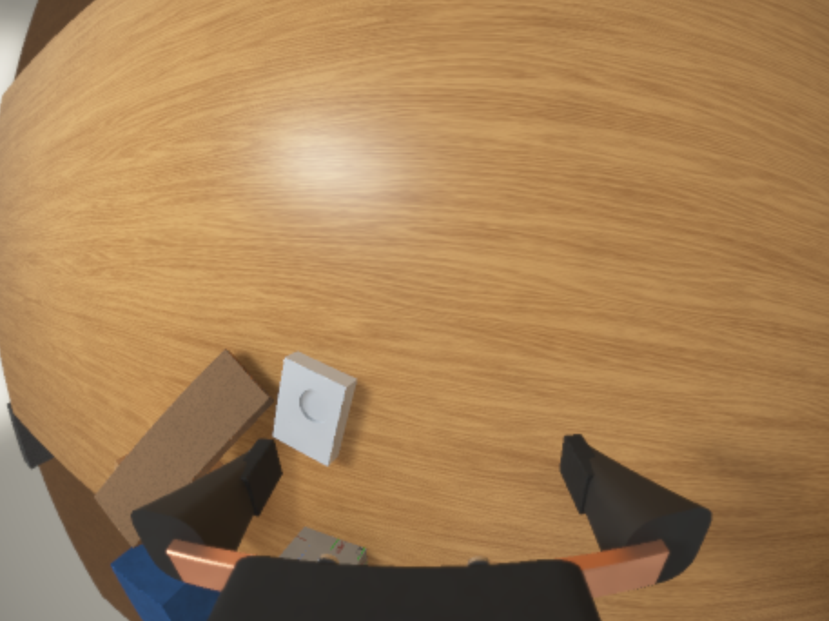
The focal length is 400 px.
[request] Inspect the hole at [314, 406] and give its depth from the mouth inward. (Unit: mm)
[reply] Approx. 4 millimeters.
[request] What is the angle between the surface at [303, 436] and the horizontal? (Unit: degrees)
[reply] Approx. 0°.
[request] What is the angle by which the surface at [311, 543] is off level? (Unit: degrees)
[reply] Approx. 90°.
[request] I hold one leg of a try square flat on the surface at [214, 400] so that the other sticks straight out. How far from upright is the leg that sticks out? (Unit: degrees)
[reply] Approx. 39°.
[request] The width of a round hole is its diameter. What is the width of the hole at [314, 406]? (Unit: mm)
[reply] Approx. 27 millimeters.
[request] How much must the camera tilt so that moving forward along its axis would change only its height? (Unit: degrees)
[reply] Approx. 20°.
